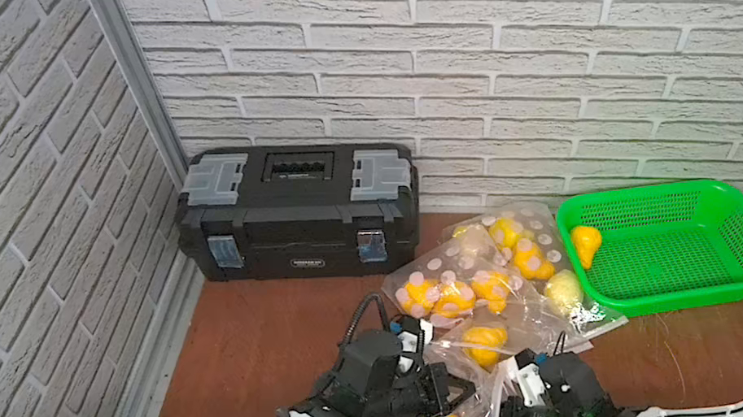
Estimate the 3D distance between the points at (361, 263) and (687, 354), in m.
0.594
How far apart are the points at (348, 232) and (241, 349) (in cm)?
27.8
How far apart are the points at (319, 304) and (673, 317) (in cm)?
64.7
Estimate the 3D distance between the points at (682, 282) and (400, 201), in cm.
55.0
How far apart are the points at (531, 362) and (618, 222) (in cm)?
44.0
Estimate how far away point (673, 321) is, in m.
1.064
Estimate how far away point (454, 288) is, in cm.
98.9
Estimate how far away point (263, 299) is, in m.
1.086
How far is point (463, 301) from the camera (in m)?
1.001
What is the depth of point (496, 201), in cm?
125.6
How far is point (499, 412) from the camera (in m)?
0.817
